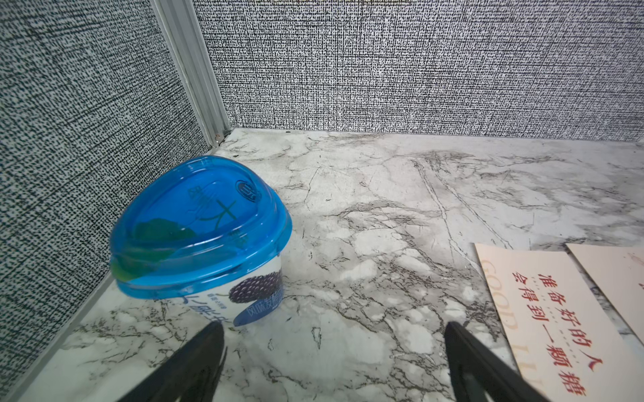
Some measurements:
[request] hand lined up w/ the blue-lidded yoghurt tub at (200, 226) to within 0.047 m? (Y/N)
[reply] N.
[request] How far forward is the blue-lidded yoghurt tub, measured from the fingertips along where the gripper points? Give it in metres. Round it.
[reply] 0.05 m.
